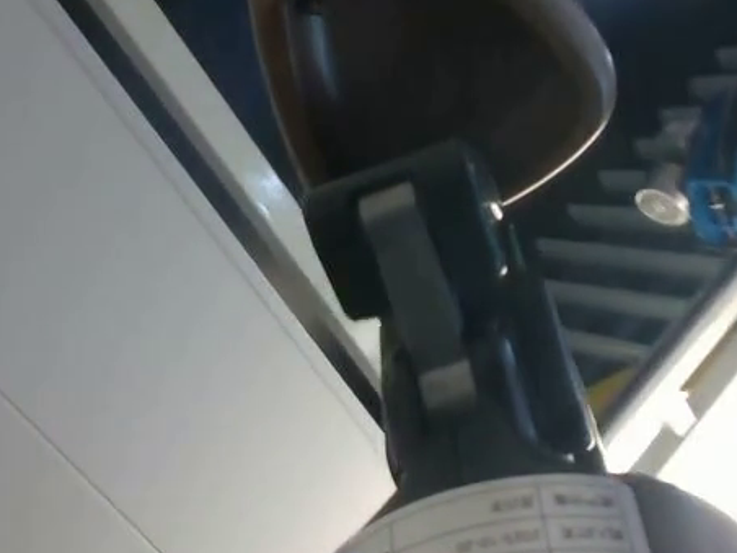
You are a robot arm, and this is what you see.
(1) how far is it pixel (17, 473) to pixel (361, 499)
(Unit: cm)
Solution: 65 centimetres
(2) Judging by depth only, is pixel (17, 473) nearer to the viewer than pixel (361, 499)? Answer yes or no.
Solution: yes
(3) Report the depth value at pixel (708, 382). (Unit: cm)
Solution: 225 centimetres
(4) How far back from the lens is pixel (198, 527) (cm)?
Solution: 160 centimetres
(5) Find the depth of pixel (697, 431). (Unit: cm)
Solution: 217 centimetres
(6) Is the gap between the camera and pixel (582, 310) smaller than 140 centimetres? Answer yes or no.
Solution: no
